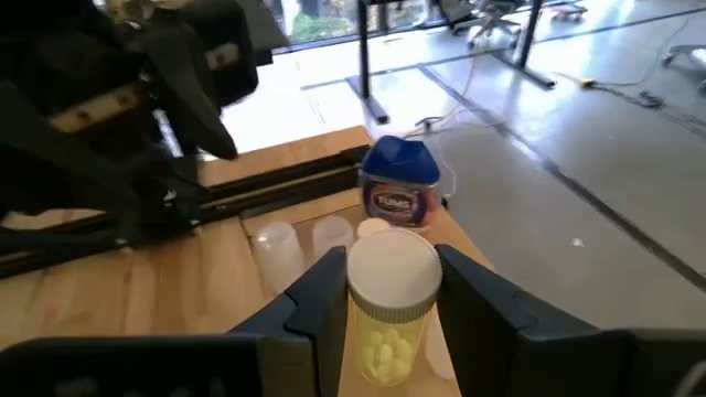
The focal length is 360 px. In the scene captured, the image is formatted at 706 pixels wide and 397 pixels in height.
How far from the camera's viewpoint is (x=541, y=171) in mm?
1996

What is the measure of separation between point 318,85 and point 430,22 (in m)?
1.684

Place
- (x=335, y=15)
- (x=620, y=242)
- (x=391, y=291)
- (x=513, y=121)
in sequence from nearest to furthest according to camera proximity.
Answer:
(x=391, y=291) < (x=620, y=242) < (x=513, y=121) < (x=335, y=15)

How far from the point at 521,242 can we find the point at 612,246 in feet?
1.298

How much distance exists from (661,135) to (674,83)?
842 millimetres

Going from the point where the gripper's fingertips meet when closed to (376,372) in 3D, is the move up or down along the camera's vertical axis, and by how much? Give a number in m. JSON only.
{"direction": "down", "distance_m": 0.040}

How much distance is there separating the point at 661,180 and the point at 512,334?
2.418 metres

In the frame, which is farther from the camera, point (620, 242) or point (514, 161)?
point (514, 161)

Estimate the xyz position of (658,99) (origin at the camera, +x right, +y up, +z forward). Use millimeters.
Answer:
(2107, 703, 2501)

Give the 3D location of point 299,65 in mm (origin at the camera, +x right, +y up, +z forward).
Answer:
(-556, 1233, 3293)

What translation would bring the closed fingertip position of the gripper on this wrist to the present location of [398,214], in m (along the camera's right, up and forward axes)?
(0.025, 0.005, 0.218)

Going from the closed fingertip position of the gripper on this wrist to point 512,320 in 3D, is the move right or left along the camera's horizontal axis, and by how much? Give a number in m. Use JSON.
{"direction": "right", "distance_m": 0.016}

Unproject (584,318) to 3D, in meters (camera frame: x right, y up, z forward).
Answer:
(0.846, -0.449, 1.337)

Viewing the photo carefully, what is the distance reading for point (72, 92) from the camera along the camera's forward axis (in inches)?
6.16

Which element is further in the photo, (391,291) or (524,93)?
(524,93)

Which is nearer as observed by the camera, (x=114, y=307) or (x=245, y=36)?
(x=245, y=36)

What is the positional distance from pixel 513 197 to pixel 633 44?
8.502 ft

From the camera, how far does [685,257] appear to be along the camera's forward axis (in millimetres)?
1514

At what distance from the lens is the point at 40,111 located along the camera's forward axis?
152mm

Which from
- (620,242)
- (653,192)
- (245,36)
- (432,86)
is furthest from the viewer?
(432,86)

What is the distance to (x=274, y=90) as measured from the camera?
2.896 m

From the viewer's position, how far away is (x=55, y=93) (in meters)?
0.154

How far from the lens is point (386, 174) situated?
12.02 inches

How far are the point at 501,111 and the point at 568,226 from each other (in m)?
1.102

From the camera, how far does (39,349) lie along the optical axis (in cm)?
3.5

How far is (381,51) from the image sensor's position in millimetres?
3440

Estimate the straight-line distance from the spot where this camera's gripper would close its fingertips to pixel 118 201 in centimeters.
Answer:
12.5
